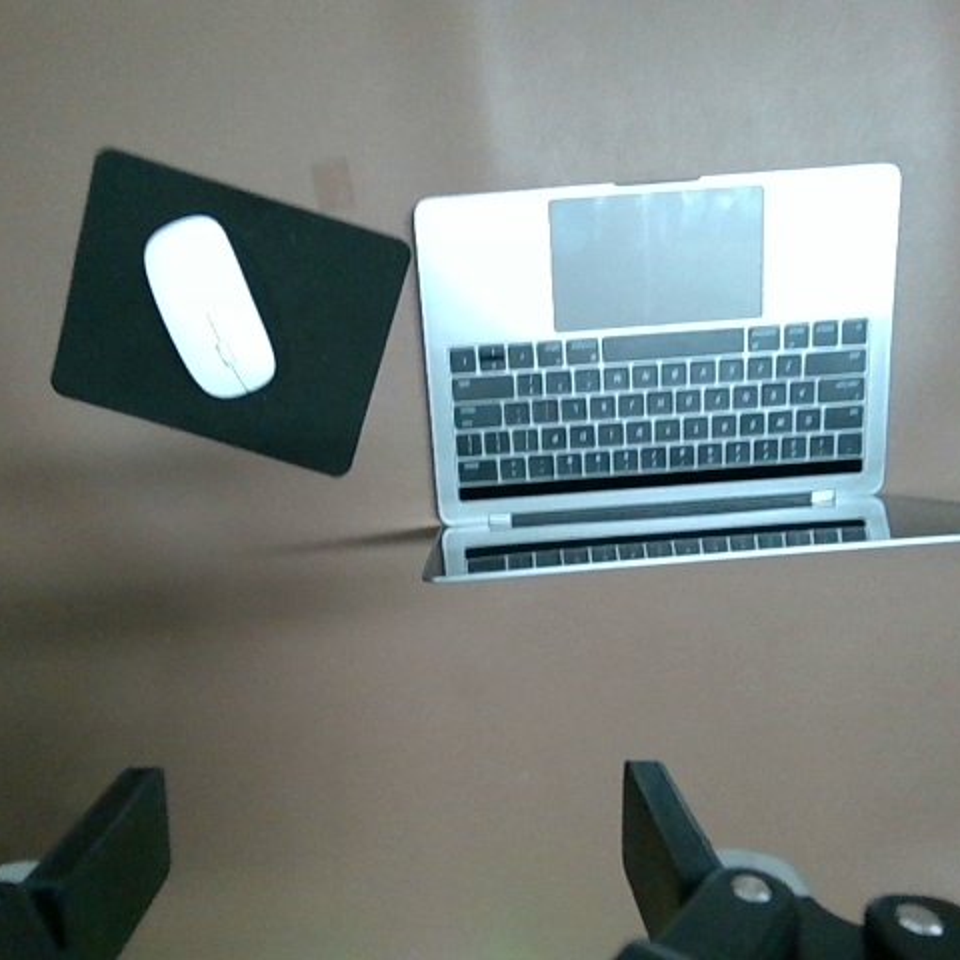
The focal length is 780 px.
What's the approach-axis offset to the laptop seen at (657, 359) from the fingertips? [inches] That'd be 13.9 inches.
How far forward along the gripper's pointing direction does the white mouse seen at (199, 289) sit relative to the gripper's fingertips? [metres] 0.328 metres along the approach axis.
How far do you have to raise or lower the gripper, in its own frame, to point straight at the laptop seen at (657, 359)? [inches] Move the gripper 4.6 inches up.
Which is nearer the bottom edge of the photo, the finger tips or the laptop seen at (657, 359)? The finger tips are nearer the bottom of the photo than the laptop seen at (657, 359).
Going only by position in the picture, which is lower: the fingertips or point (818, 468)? The fingertips are lower in the picture.
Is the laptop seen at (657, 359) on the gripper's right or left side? Going by the photo, right.
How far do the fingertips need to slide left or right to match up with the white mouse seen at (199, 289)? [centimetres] Probably 14.4 centimetres left.
